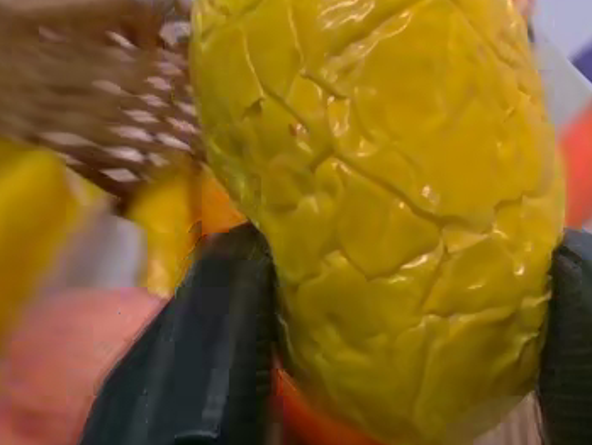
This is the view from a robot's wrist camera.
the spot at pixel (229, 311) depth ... 7.1 cm
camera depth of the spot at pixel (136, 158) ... 20.9 cm
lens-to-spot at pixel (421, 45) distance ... 7.8 cm
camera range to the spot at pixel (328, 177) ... 7.8 cm
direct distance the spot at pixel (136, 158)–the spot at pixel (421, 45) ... 14.6 cm
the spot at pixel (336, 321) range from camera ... 8.0 cm
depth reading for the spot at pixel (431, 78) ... 7.8 cm
